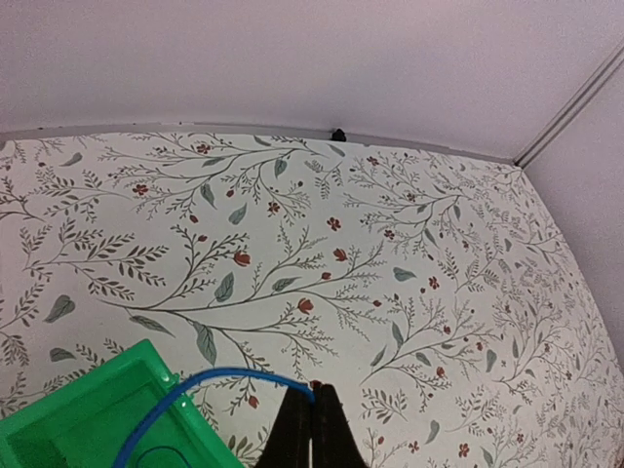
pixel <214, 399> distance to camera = 0.232 meters
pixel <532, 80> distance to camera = 0.497 meters
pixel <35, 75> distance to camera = 0.256 meters
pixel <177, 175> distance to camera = 0.334 meters
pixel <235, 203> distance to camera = 0.342 meters
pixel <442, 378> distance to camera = 0.311 meters
